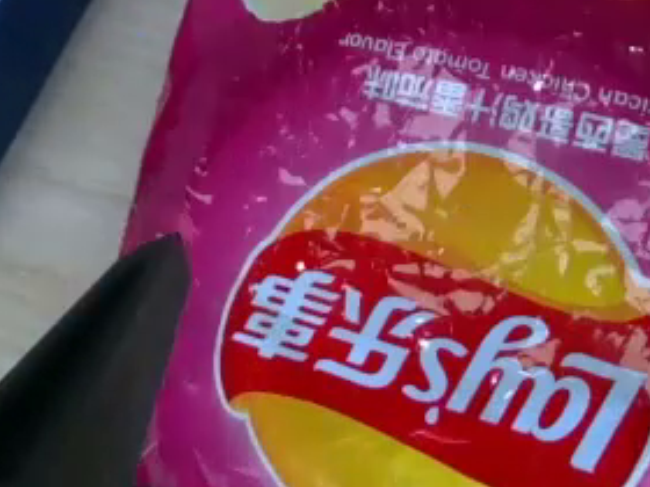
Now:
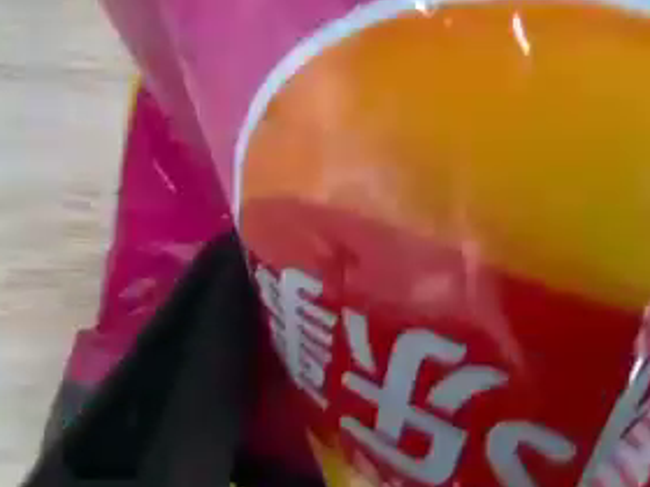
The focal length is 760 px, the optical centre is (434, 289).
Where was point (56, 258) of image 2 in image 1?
hidden
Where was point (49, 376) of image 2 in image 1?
hidden
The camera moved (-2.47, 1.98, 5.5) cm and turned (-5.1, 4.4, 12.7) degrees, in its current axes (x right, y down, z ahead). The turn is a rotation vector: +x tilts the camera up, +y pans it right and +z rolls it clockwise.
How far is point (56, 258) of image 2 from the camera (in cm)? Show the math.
Match in image 1: hidden, so can't triangulate
Depth ≈ 14.1 cm
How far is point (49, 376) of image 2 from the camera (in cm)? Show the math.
Match in image 1: hidden, so can't triangulate
Depth ≈ 14.4 cm
